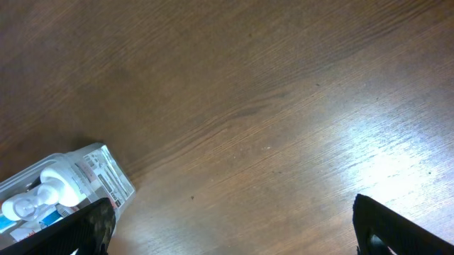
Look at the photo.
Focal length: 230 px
Q1. Align with the white bottle @ column 57, row 190: left or right?
A1. left

Q2. remaining gripper advance to the white bottle @ column 57, row 190? Don't use digits.
A2. fifteen centimetres

